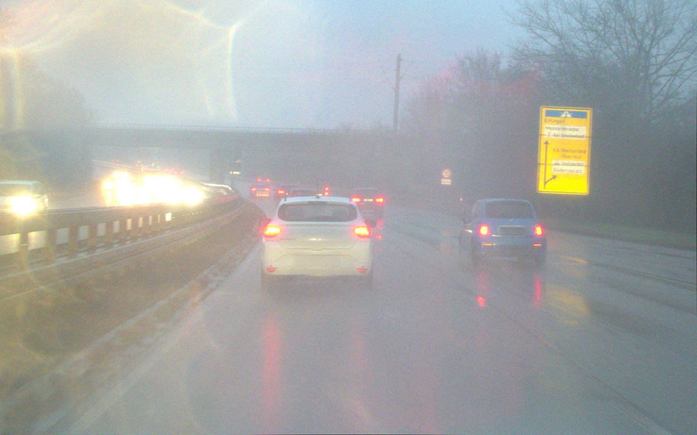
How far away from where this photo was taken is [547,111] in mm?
60266

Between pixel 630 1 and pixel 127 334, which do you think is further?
pixel 630 1

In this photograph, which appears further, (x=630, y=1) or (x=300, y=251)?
(x=630, y=1)

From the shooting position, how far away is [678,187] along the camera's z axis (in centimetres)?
5935

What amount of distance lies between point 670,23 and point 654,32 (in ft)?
2.73

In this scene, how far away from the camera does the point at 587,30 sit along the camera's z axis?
5969 cm

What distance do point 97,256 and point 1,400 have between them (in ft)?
29.3

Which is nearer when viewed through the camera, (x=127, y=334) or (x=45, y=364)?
(x=45, y=364)

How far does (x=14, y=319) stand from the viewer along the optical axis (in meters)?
13.0

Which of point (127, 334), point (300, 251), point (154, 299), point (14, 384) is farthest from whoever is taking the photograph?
point (300, 251)

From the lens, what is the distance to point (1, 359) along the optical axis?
1060 cm

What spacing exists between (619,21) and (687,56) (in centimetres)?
355

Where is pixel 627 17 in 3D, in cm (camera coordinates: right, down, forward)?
(1341, -929, 5923)

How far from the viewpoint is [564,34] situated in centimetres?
5986

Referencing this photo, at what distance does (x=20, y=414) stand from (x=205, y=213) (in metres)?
24.5

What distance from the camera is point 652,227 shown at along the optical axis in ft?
195

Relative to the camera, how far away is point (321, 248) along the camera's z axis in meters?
17.9

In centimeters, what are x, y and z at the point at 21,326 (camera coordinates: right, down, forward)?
(-335, 116, 1284)

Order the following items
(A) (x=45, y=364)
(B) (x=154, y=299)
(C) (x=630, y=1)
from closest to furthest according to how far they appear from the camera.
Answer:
(A) (x=45, y=364)
(B) (x=154, y=299)
(C) (x=630, y=1)

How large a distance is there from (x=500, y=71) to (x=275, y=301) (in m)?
44.3

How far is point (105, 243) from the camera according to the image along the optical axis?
17.4 m

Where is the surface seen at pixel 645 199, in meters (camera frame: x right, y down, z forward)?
(14.32, -0.67, 59.42)

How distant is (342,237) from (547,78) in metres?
43.9
